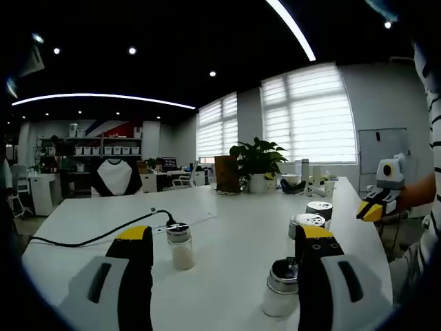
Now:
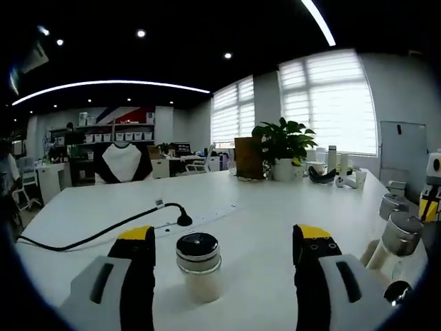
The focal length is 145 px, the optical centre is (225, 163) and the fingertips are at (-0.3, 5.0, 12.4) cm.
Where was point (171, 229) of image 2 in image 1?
[162, 229]
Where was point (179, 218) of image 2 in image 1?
[167, 222]
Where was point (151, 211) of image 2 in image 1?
[146, 216]
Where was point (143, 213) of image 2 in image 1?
[139, 218]
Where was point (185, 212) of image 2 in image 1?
[171, 217]
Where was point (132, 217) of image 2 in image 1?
[129, 222]
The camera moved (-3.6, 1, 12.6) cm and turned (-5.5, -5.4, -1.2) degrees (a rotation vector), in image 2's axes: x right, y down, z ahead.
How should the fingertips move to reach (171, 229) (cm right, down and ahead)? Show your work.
Match in image 1: (162, 229)
Lens distortion: too large to triangulate
Estimated depth ≈ 28.8 cm
Right of the camera ≈ -12.2 cm
Down from the camera ≈ 14.9 cm
Offset = (right, down, depth) - fingertips = (-12.2, 14.9, 28.8) - (-0.3, 5.0, 12.4) = (-11.9, 9.9, 16.4) cm
If I closed now, would that point be between the fingertips? no
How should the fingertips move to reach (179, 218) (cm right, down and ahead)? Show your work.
Match in image 1: (167, 222)
Lens distortion: too large to triangulate
Estimated depth ≈ 31.5 cm
Right of the camera ≈ -10.9 cm
Down from the camera ≈ 13.0 cm
Offset = (right, down, depth) - fingertips = (-10.9, 13.0, 31.5) - (-0.3, 5.0, 12.4) = (-10.6, 8.0, 19.1) cm
If I closed now, would that point be between the fingertips? no
